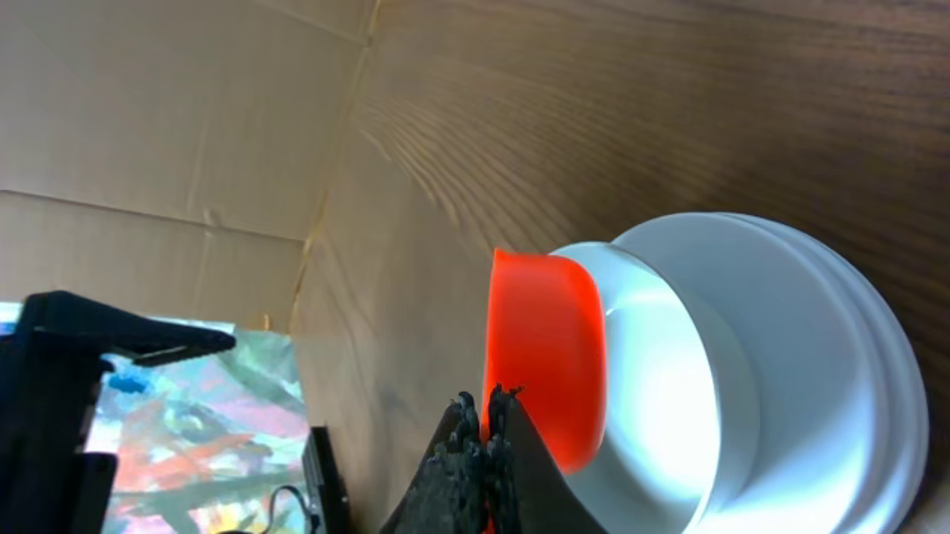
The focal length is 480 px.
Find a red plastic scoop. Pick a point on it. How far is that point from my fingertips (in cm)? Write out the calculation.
Where the fingertips would meet: pixel (469, 441), depth ~ 9.5 cm
Red plastic scoop: pixel (545, 358), depth ~ 11.5 cm
Ahead = object depth - fingertip depth = 11.5 - 9.5 = 2.0 cm
Right of the fingertips ~ 1.8 cm
Down from the fingertips ~ -1.3 cm
Distance = sqrt(ahead**2 + right**2 + down**2) = sqrt(2.0**2 + 1.8**2 + (-1.3)**2) = 3.0 cm
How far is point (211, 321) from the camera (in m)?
0.929
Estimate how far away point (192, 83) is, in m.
0.748
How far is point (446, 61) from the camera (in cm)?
53.9
